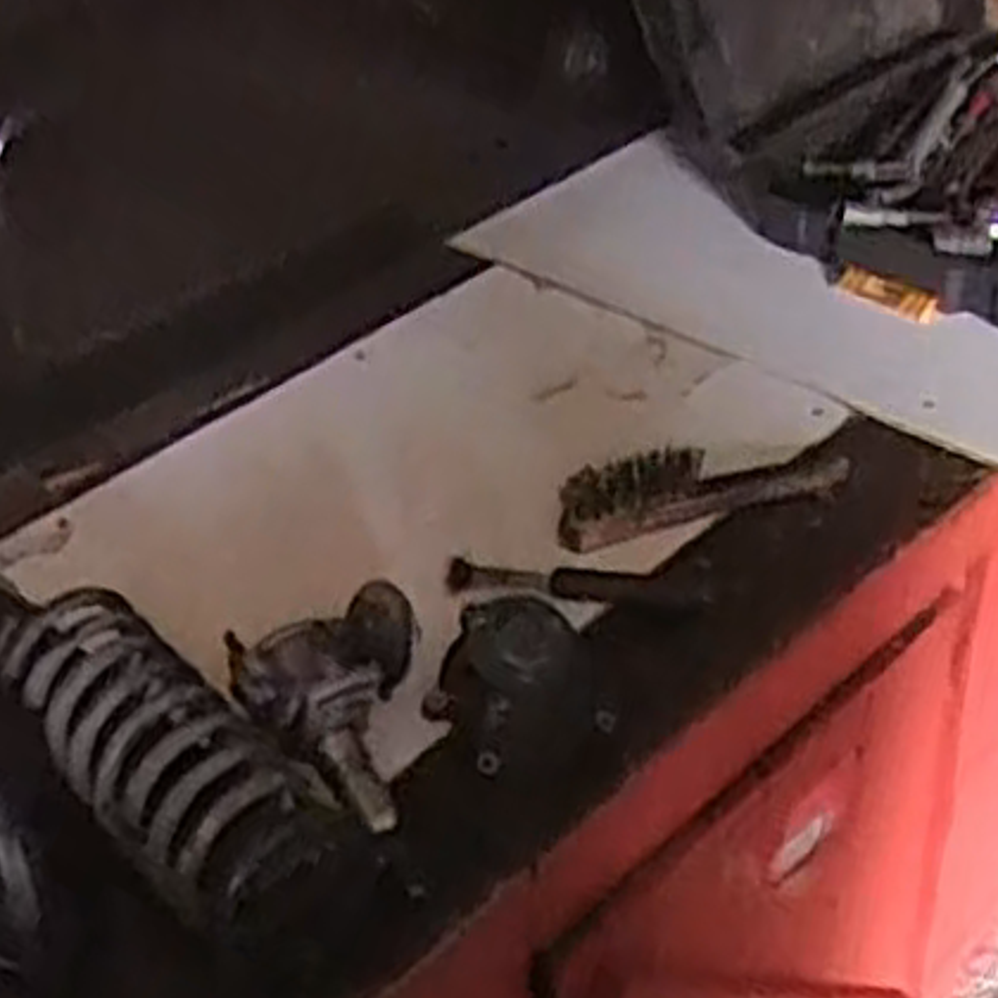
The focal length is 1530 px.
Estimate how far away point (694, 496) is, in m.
1.038
